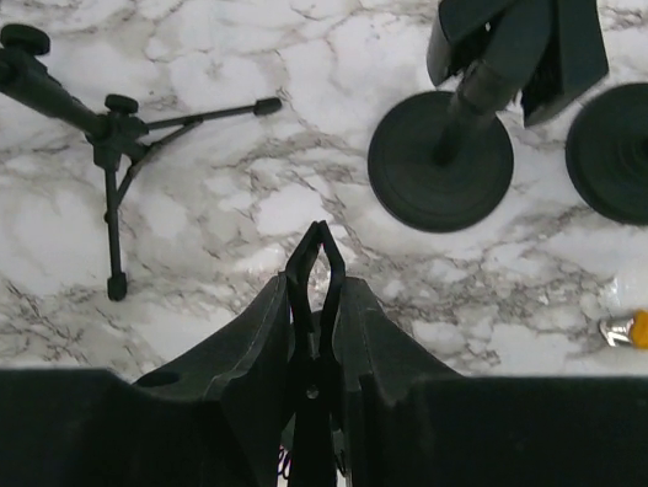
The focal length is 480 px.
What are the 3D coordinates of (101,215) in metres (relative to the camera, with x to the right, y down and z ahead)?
(-0.178, -0.022, 0.389)

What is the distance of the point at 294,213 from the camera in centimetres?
37.6

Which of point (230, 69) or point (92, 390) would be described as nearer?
point (92, 390)

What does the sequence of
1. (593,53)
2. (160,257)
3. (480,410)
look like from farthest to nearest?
(160,257), (593,53), (480,410)

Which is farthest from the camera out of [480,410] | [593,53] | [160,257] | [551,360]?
[160,257]

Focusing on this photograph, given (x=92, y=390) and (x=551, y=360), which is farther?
(x=551, y=360)

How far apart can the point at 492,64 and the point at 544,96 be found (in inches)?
0.84

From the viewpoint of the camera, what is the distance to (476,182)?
351 mm

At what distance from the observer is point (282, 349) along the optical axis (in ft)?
0.379

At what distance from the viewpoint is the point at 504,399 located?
3.3 cm

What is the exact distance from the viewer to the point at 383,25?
0.382 m

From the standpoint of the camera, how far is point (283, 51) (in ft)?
1.272

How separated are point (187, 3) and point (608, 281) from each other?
0.402 m

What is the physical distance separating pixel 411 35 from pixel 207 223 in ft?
0.728

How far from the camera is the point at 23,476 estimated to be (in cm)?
3.1

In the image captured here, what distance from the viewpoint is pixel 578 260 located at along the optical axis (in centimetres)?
35.5

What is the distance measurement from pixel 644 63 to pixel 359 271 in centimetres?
27.8

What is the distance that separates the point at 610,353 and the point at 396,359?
0.337 meters

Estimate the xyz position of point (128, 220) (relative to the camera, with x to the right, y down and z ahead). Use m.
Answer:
(-0.155, -0.018, 0.387)

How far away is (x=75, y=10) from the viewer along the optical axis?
40.6 centimetres

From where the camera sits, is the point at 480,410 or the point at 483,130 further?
the point at 483,130

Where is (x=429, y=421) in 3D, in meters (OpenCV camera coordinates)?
(0.007, 0.012, 0.034)

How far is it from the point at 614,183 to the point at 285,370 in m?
0.321
